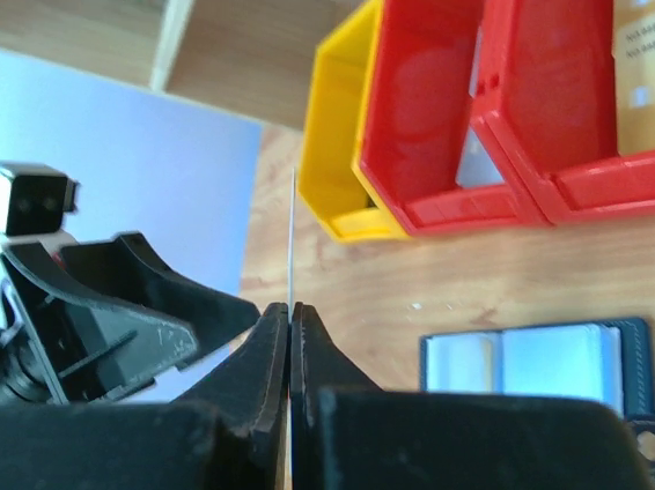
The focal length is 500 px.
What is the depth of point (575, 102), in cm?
23.1
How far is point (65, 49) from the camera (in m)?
0.540
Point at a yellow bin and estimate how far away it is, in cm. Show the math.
Pixel: (339, 197)
Edges: (334, 30), (355, 241)
Size in pixels = √((355 − 334)² + (241 − 30)²) = 212 px
True size ≈ 18.2 cm
Distance = focal length × true size / size in pixels = 500 × 18.2 / 212 = 42.9 cm
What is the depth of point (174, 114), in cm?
90.8
